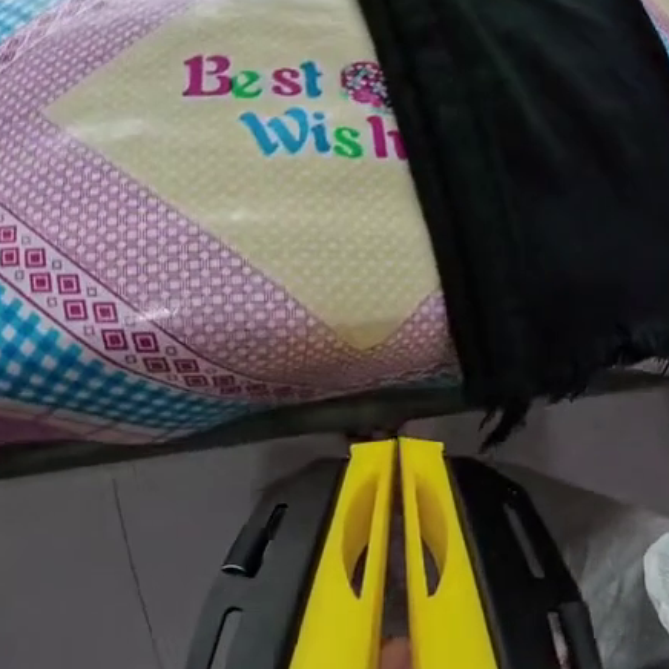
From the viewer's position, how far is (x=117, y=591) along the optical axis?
2.439 feet

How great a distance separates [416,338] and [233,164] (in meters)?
0.10

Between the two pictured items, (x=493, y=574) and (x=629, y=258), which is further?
(x=629, y=258)

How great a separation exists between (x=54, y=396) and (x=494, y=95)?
9.10 inches

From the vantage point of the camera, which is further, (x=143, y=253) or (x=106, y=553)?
(x=106, y=553)

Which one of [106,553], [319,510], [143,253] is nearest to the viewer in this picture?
[319,510]

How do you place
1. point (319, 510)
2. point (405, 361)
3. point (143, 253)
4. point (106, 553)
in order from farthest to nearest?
point (106, 553)
point (405, 361)
point (143, 253)
point (319, 510)

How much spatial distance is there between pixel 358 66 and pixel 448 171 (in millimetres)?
66

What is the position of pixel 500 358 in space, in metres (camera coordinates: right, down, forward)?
(0.070, 0.008, 0.176)

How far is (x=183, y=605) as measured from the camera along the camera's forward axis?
771 millimetres

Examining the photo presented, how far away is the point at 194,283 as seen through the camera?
15.3cm

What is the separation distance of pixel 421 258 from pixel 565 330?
7.8cm

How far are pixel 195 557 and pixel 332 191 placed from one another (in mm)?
860

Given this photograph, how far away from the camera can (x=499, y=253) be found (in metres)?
0.18

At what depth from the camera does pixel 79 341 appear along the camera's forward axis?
0.14 metres

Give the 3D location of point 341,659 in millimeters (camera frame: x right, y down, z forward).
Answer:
(-1, 53, 57)

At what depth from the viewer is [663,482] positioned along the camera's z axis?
113.9cm

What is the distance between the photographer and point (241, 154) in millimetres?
168

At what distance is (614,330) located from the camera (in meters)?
0.20

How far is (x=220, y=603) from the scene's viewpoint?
7.0 centimetres

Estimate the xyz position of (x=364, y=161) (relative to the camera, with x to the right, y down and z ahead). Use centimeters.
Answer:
(1.1, -7.3, 17.9)

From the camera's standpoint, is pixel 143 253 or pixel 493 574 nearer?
pixel 493 574

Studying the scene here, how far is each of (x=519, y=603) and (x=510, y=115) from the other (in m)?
0.21
